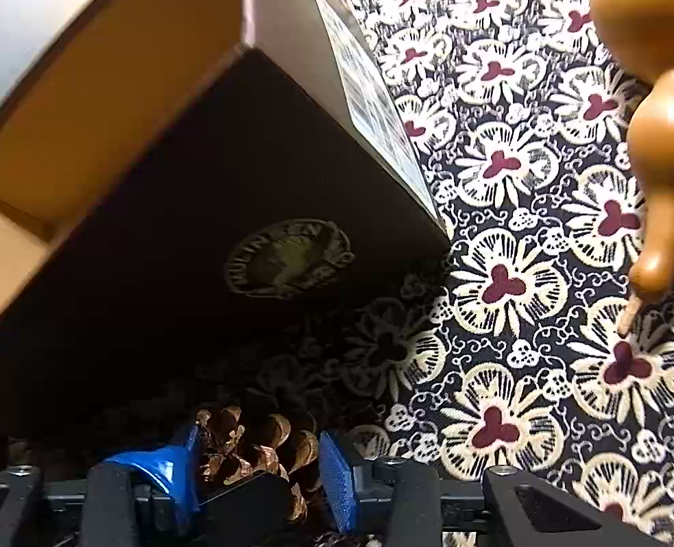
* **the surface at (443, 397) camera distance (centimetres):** 17
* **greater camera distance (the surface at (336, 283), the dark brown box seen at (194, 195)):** surface at (336, 283)
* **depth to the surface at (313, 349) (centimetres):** 21
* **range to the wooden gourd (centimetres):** 13
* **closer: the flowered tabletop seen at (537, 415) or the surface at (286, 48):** surface at (286, 48)
